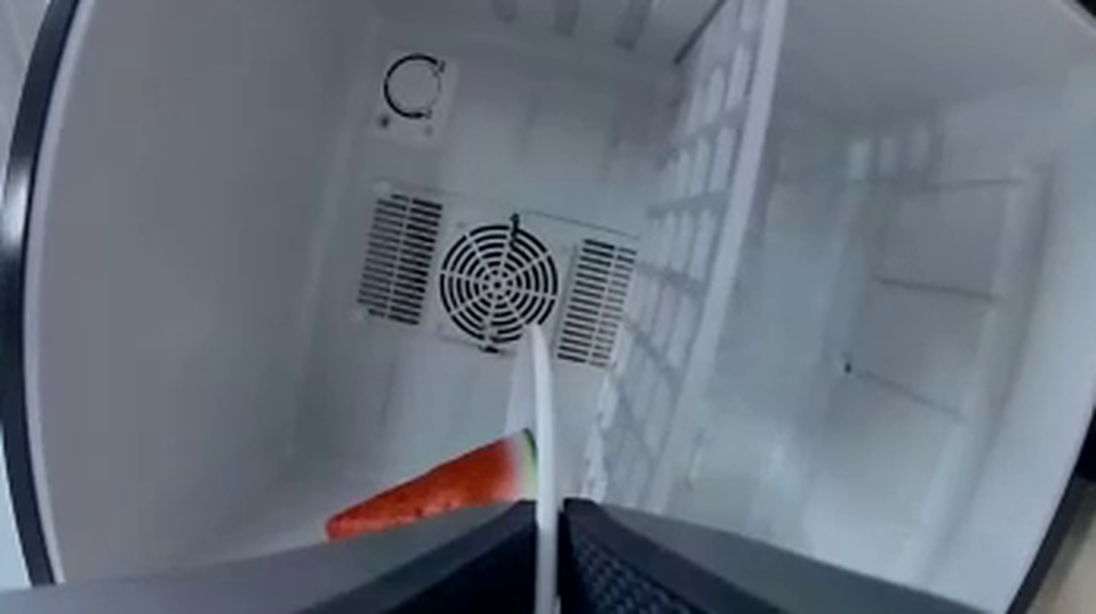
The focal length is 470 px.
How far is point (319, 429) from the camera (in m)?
0.334
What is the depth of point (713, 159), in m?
0.194
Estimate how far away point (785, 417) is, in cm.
34.3
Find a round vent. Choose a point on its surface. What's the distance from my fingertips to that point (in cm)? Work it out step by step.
Where the fingertips would meet: pixel (533, 501), depth: about 10.7 cm
Round vent: pixel (492, 284), depth: about 31.9 cm
Forward = object depth - fingertip depth = 31.9 - 10.7 = 21.2 cm
Right of the fingertips: about -4.1 cm
Down from the fingertips: about -4.8 cm
Total distance = sqrt(forward^2 + right^2 + down^2) = sqrt(21.2^2 + (-4.1)^2 + (-4.8)^2) = 22.1 cm
